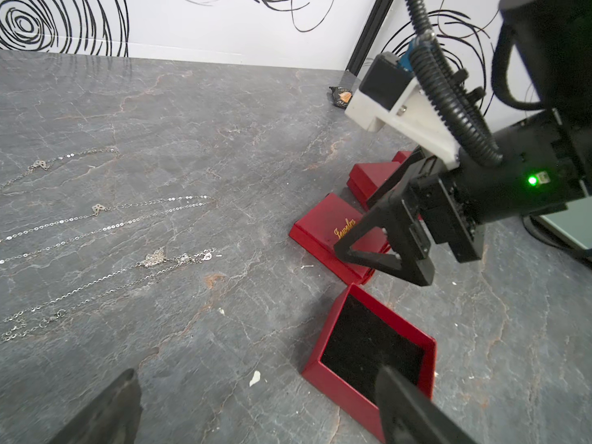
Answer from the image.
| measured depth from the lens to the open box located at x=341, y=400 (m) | 0.20 |
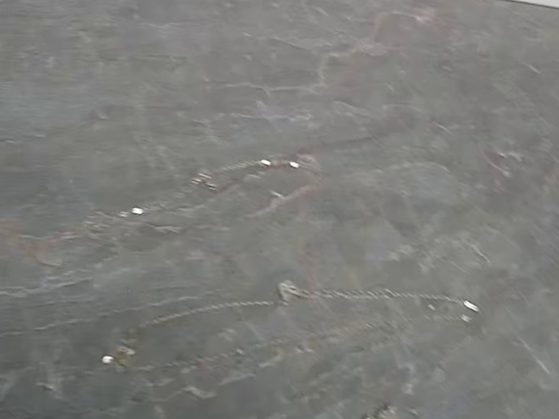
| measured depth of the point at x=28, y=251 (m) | 0.27 |
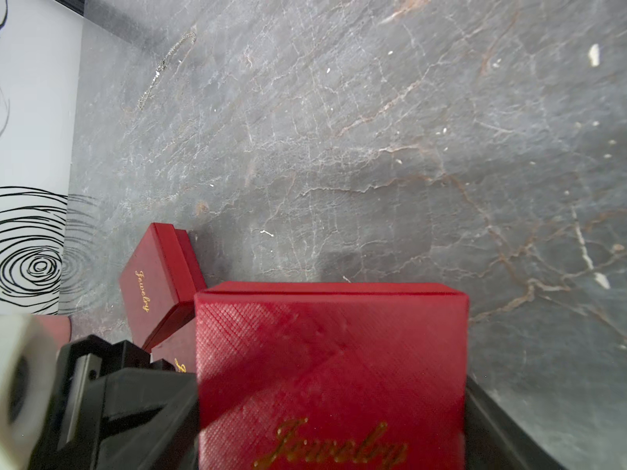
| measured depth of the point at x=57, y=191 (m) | 0.60 |
